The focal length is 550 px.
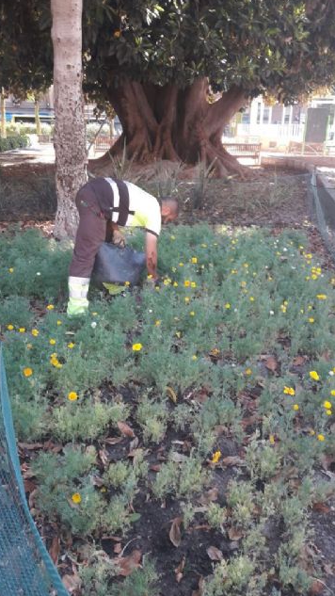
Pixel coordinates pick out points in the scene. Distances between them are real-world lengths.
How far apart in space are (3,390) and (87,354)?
1.34 meters

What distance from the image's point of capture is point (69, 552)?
7.95 feet

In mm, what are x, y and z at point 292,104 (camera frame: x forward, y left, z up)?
(15859, -3574, 5557)

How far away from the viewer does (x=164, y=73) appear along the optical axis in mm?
11051

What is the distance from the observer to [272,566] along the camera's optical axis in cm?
242

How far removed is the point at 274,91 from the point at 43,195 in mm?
8681

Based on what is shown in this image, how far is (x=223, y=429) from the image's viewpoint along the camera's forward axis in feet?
10.5

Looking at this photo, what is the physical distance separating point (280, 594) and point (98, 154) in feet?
74.7

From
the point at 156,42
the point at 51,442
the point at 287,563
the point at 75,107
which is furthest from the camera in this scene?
the point at 156,42

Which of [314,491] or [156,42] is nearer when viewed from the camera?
[314,491]

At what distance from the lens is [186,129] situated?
47.7 feet

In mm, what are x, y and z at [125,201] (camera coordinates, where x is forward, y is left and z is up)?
(4369, 331, 765)

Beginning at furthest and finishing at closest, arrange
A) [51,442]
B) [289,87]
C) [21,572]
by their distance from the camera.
[289,87] → [51,442] → [21,572]

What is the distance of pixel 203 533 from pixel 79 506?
1.95 ft

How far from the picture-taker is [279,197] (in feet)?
33.1

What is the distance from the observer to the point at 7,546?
6.73 ft

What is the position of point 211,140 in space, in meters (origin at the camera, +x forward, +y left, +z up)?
(15.08, -1.19, 4.28)

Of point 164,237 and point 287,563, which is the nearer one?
point 287,563

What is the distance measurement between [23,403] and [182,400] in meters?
1.00

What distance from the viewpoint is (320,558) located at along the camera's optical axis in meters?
2.50

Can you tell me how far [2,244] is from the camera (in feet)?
19.3

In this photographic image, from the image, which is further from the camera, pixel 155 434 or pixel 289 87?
pixel 289 87

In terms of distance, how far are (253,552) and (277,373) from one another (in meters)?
1.63
